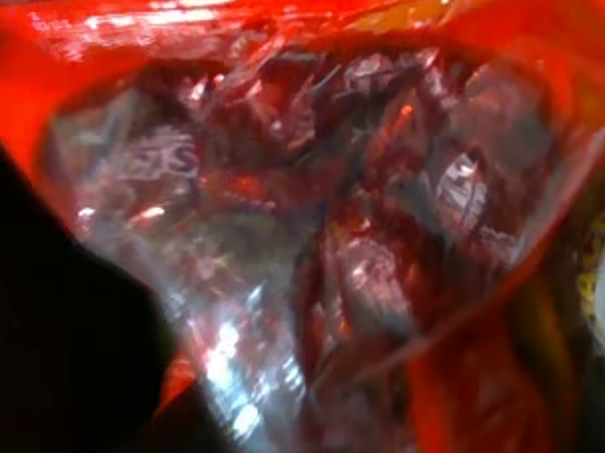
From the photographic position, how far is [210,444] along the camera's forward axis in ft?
0.265

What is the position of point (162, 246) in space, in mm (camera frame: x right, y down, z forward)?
(-16, 2, 82)

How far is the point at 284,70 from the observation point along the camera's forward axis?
0.271 feet

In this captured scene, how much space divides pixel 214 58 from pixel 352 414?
4.8cm

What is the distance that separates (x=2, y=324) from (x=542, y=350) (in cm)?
8.9

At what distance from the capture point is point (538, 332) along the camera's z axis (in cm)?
8.1

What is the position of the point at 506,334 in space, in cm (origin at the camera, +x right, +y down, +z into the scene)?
(2.5, 1.3, 7.8)

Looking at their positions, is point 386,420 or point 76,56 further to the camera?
point 76,56

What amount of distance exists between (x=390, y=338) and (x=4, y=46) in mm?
69

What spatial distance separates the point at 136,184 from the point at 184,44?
19 millimetres

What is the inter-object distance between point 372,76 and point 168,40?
1.11 inches

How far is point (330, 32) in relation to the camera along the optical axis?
0.080 metres

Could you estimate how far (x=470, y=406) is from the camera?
74 millimetres

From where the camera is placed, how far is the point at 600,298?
7.7cm

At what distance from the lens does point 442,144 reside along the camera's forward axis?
0.247 feet

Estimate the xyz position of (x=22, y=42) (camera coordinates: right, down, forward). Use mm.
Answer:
(-39, -26, 96)

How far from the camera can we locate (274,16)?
82mm

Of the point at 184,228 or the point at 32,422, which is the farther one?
the point at 32,422

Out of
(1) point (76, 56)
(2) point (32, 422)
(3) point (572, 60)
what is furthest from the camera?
(2) point (32, 422)

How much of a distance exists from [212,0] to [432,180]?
0.037 m

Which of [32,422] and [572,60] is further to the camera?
[32,422]

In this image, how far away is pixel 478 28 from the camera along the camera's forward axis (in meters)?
0.074

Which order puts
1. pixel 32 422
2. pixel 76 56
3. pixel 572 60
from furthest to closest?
pixel 32 422
pixel 76 56
pixel 572 60
